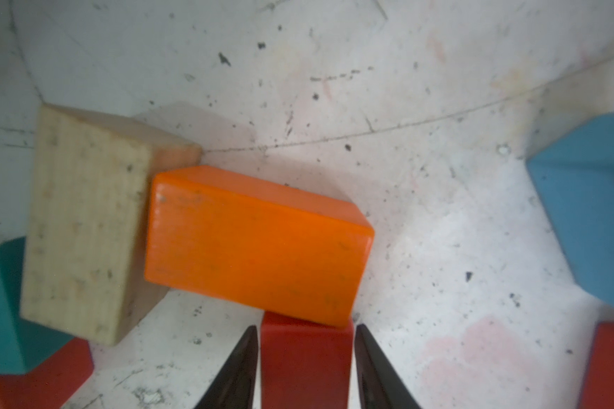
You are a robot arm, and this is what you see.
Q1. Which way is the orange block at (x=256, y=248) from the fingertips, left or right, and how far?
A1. 14 millimetres left

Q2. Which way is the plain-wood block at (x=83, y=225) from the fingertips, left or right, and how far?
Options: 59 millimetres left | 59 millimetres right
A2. 59 millimetres left

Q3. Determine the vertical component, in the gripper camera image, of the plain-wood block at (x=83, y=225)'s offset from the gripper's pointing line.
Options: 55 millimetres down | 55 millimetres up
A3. 55 millimetres up

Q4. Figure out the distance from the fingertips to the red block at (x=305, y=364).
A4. 24 millimetres

